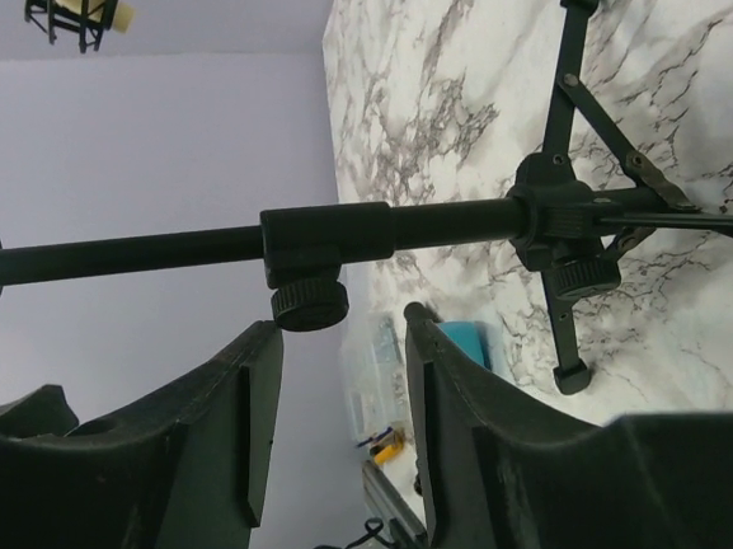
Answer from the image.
The estimated width of the stand knob @ (309, 305) is 0.022m.
Checking the small black tripod stand @ (555, 220) against the stand knob @ (309, 305), the farther from the camera turns out to be the small black tripod stand.
